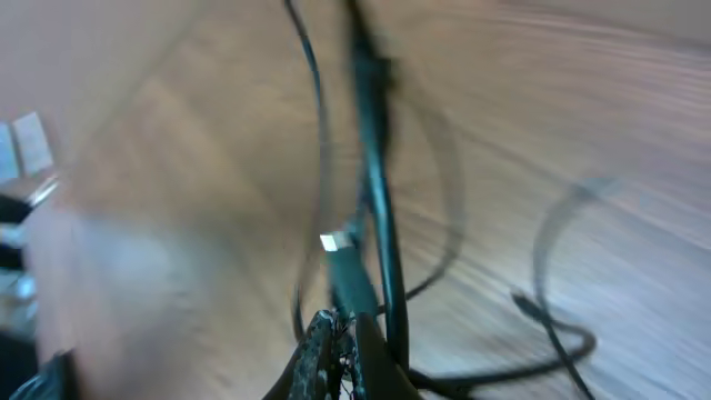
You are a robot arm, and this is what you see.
How far does the camera sit from the point at column 102, row 178? Tell me briefly. Answer: Roughly 68.5 centimeters.
Guess how far the point at column 187, row 253 is from the lens. Tell me briefly. Answer: Around 50.0 centimeters.
Which has the larger distance to the camera, the point at column 408, row 166 or the point at column 284, row 63? Answer in a sentence. Answer: I think the point at column 284, row 63.
Tell me whether the point at column 169, row 232 is closer to the camera than the point at column 588, row 45. Return a boolean. Answer: False
How far off is the point at column 91, row 360 from whoever took this picture? Answer in a sentence. Answer: The depth is 50.4 centimeters.
How far is the point at column 408, row 166 away from the point at column 588, row 45? Tell me briefly. Answer: About 21.7 centimeters apart.
